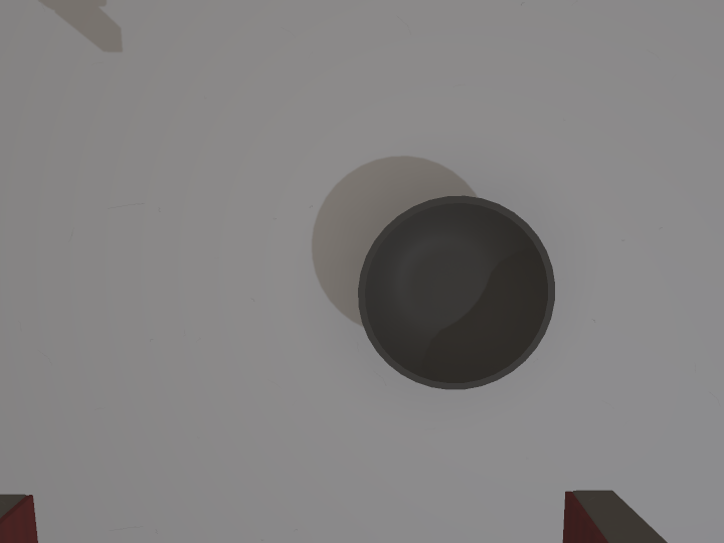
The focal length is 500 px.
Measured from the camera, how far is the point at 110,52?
226mm

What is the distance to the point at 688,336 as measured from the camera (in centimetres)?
24.0

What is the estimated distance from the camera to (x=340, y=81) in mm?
226

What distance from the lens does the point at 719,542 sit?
254mm

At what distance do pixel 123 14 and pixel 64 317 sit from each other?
144mm

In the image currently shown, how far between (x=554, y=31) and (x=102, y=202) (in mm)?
222

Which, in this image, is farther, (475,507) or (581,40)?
(475,507)

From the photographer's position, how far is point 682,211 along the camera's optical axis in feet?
0.764

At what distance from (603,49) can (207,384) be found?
242mm

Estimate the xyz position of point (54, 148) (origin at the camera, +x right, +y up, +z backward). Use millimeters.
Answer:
(-143, 57, -231)

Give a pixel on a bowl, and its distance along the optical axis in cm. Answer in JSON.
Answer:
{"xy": [457, 293], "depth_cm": 23.4}

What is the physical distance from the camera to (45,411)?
24.8 centimetres

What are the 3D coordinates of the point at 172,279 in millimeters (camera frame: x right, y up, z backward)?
(-91, -4, -239)

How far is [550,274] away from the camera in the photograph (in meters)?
0.209

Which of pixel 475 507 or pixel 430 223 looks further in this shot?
pixel 475 507

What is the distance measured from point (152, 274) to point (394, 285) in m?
0.116

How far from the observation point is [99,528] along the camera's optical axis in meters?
0.256
